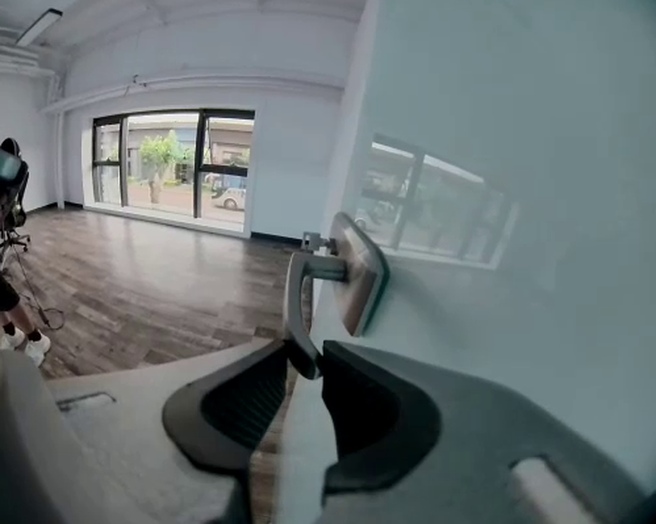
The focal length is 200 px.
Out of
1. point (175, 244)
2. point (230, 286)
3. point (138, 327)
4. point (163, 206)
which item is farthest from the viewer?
point (163, 206)

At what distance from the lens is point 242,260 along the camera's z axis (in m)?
2.347

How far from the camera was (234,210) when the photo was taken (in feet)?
9.593

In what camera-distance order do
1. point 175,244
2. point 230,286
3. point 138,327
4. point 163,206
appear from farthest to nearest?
point 163,206 → point 175,244 → point 230,286 → point 138,327

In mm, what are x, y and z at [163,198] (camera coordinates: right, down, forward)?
(-2865, -1066, 2690)

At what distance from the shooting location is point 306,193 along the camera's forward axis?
8.649 feet

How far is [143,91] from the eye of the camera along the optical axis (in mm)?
1589

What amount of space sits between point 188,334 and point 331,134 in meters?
2.620

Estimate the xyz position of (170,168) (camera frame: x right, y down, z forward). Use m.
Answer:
(-2.586, -1.513, 2.465)

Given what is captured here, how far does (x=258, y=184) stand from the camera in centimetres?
256.2

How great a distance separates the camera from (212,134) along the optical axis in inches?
90.33

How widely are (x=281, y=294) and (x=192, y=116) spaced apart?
9.655 ft

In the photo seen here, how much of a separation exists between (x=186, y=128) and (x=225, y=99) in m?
0.867

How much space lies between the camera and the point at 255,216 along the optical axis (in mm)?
2802

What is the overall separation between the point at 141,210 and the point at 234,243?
6.744 ft

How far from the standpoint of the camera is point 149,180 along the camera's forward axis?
2492 millimetres

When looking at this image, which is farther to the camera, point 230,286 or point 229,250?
point 229,250

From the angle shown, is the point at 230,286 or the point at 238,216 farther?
the point at 238,216

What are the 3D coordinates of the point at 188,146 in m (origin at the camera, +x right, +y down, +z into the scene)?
(-2.143, -1.783, 2.336)

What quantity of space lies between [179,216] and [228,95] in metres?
2.110

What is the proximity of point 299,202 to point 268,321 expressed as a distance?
5.694ft

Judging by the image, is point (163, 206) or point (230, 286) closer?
point (230, 286)

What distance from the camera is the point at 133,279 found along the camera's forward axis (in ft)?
4.724
